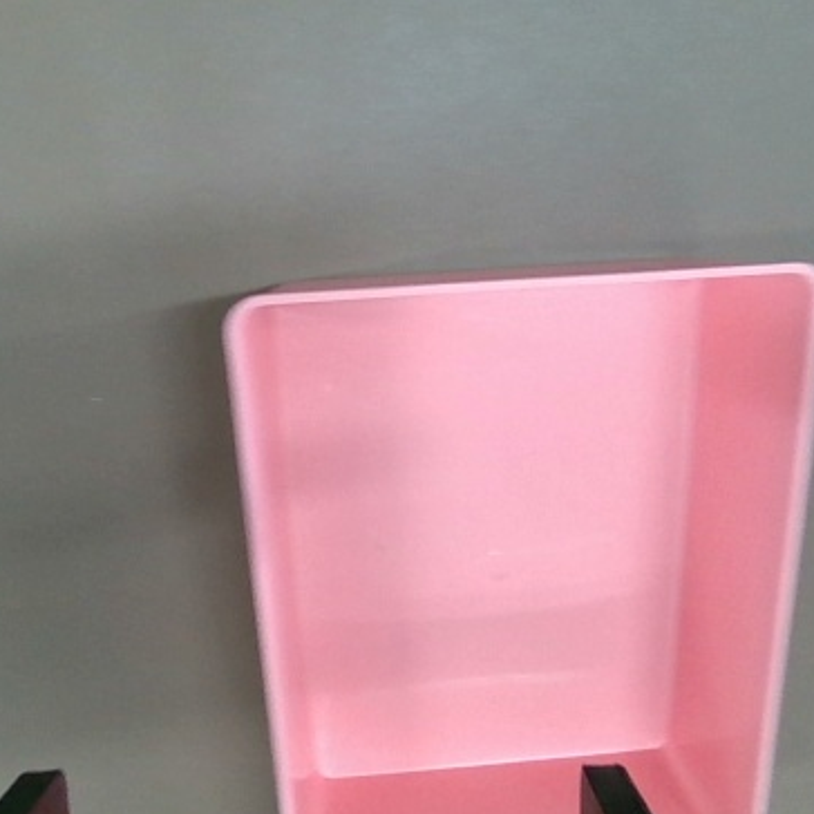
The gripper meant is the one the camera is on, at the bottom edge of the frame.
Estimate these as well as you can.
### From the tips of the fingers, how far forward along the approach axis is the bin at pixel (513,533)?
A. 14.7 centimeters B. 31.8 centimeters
B. 31.8 centimeters

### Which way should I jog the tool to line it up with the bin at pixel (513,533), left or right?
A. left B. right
B. right

